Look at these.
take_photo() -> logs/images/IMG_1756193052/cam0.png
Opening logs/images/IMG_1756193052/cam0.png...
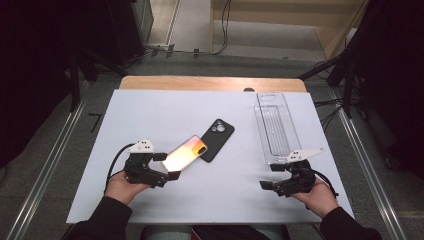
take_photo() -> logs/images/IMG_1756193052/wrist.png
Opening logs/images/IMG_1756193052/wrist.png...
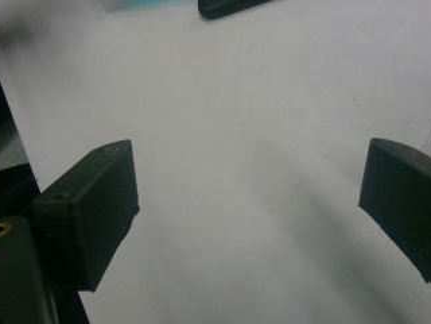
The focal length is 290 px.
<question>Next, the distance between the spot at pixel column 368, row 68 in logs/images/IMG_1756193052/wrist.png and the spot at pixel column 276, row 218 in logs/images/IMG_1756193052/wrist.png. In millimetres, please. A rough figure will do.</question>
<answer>about 102 millimeters</answer>
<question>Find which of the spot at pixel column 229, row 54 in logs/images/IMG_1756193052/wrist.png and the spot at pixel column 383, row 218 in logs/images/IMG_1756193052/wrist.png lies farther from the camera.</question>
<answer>the spot at pixel column 229, row 54 in logs/images/IMG_1756193052/wrist.png</answer>
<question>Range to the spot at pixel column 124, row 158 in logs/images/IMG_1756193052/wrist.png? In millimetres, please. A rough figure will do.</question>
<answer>about 94 millimeters</answer>
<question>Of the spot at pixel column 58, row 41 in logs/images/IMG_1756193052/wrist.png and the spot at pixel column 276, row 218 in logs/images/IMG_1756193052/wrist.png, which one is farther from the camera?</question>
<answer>the spot at pixel column 58, row 41 in logs/images/IMG_1756193052/wrist.png</answer>
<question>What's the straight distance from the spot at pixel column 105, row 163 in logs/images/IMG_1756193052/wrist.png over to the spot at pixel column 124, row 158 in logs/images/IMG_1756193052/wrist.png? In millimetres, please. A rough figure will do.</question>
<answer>about 10 millimeters</answer>
